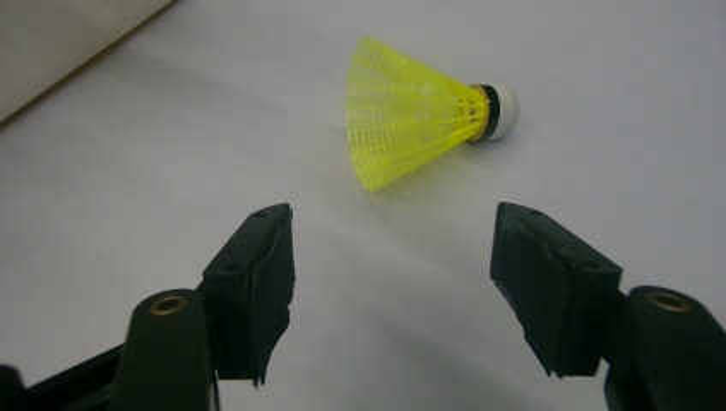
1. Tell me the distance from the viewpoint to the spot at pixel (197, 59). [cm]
25 centimeters
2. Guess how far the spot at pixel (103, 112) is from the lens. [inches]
9 inches
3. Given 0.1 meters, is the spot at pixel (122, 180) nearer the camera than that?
no
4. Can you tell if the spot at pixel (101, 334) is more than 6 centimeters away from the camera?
yes
